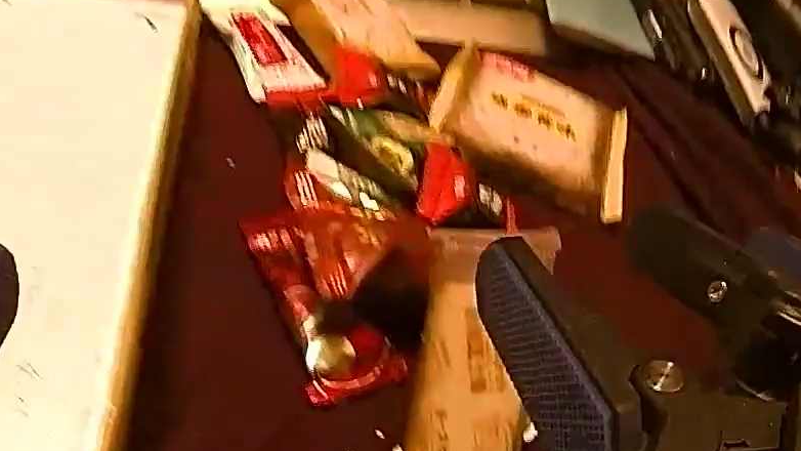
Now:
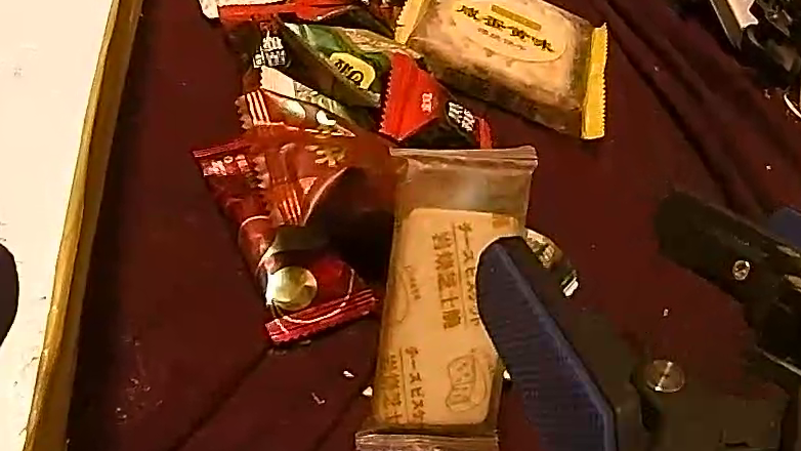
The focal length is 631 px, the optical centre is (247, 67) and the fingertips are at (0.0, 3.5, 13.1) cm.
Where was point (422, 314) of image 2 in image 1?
[451, 380]
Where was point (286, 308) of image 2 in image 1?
[325, 373]
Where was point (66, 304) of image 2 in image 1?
[124, 366]
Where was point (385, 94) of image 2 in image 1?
[422, 178]
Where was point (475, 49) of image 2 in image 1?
[504, 135]
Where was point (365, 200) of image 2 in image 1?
[402, 275]
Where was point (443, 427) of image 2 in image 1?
out of view
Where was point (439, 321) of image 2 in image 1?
[467, 386]
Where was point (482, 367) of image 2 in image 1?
[505, 430]
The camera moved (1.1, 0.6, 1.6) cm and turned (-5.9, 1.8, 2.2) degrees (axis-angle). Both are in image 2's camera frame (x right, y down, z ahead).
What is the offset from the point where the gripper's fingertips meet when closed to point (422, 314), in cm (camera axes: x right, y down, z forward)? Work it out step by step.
Same point in image 1: (451, 380)
Lens distortion: too large to triangulate
Depth ≈ 15.6 cm
Right of the camera ≈ 4.7 cm
Down from the camera ≈ 6.7 cm
From the fingertips = (right, down, depth) - fingertips = (4.7, 6.7, 15.6) - (0.0, 3.5, 13.1) = (4.7, 3.2, 2.5) cm
Between the fingers? no
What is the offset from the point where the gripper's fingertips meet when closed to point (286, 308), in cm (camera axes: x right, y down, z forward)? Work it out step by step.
Same point in image 1: (325, 373)
Lens distortion: too large to triangulate
Depth ≈ 17.6 cm
Right of the camera ≈ 1.1 cm
Down from the camera ≈ 7.1 cm
From the fingertips = (right, down, depth) - fingertips = (1.1, 7.1, 17.6) - (0.0, 3.5, 13.1) = (1.1, 3.6, 4.5) cm
Between the fingers? no
